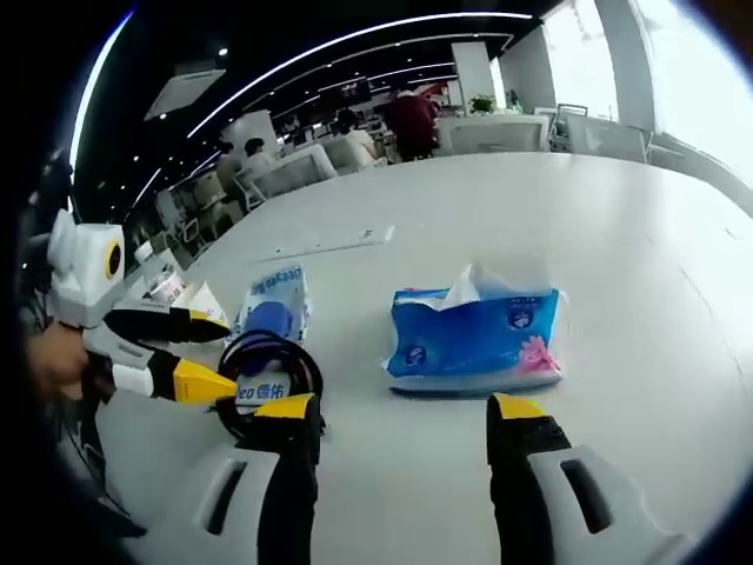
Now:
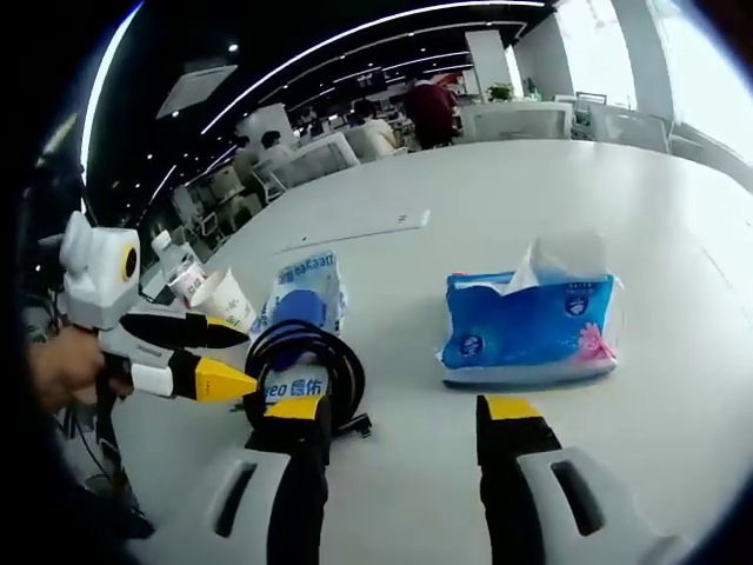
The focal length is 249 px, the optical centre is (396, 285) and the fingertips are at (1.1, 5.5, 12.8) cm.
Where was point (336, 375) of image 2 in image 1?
[297, 381]
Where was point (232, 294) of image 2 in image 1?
[208, 304]
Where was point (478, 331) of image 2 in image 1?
[423, 342]
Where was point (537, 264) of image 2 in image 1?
[478, 280]
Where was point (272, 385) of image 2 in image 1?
[241, 389]
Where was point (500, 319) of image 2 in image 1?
[442, 332]
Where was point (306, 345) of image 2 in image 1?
[272, 353]
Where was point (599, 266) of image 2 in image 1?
[542, 281]
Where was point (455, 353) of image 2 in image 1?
[401, 363]
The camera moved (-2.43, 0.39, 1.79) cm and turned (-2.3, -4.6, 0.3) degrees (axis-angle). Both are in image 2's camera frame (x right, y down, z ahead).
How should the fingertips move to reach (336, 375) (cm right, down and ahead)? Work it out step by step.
Match in image 1: (297, 381)
Lens distortion: too large to triangulate
Depth ≈ 19.9 cm
Right of the camera ≈ -5.1 cm
Down from the camera ≈ 7.7 cm
From the fingertips = (right, down, depth) - fingertips = (-5.1, 7.7, 19.9) - (1.1, 5.5, 12.8) = (-6.2, 2.2, 7.1) cm
Between the fingers? no
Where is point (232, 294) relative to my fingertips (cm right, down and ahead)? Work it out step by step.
Match in image 1: (208, 304)
Lens distortion: too large to triangulate
Depth ≈ 26.9 cm
Right of the camera ≈ -21.1 cm
Down from the camera ≈ 1.2 cm
From the fingertips = (right, down, depth) - fingertips = (-21.1, 1.2, 26.9) - (1.1, 5.5, 12.8) = (-22.2, -4.3, 14.1) cm
Between the fingers? no
